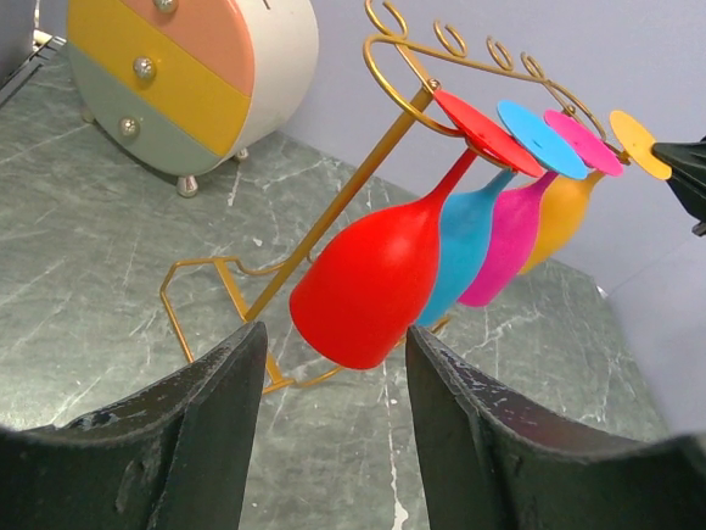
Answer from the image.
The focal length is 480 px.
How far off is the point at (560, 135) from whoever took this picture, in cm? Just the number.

35.4

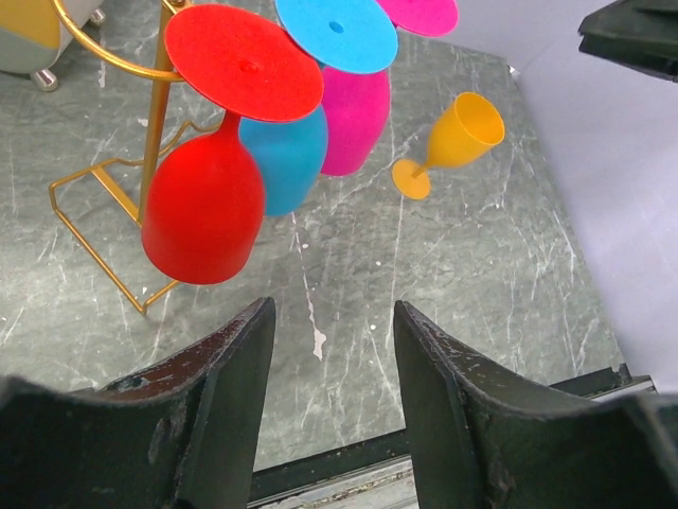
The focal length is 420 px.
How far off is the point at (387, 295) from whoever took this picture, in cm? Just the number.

58.6

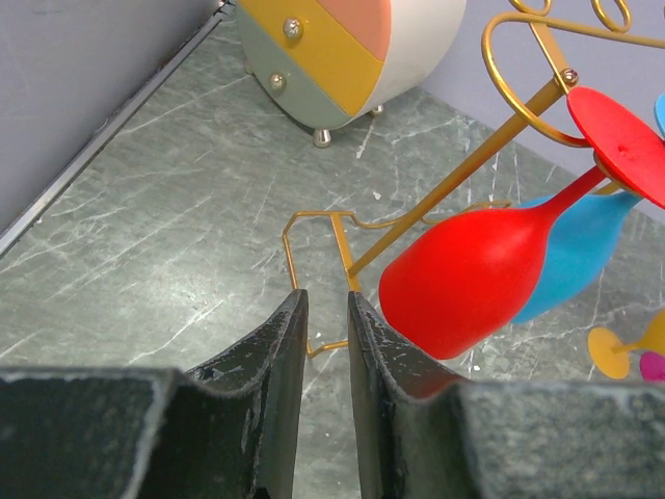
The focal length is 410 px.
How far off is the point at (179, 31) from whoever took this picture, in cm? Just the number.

59.0

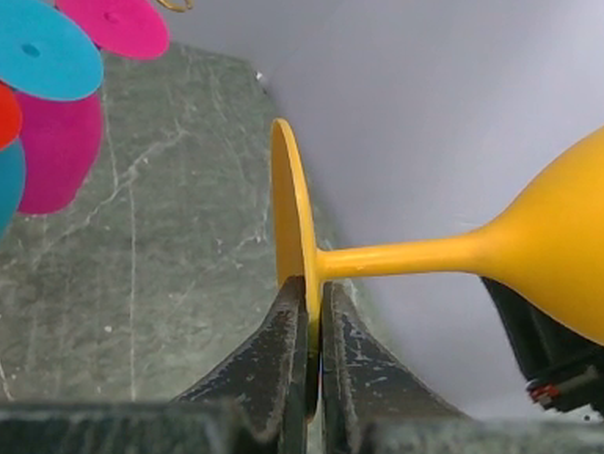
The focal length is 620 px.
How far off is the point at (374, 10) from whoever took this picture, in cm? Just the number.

105.4

